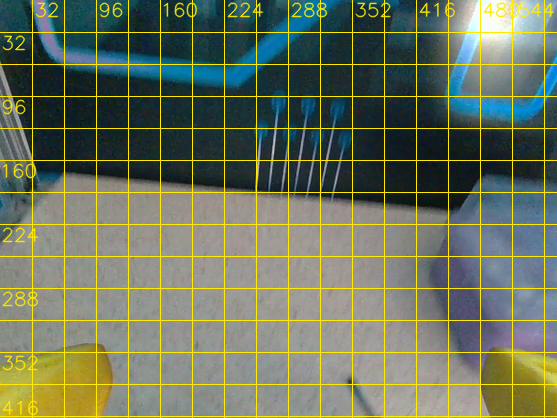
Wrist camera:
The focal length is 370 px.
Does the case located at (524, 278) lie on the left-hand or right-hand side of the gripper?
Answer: right
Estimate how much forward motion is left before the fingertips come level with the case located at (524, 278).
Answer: approx. 176 mm
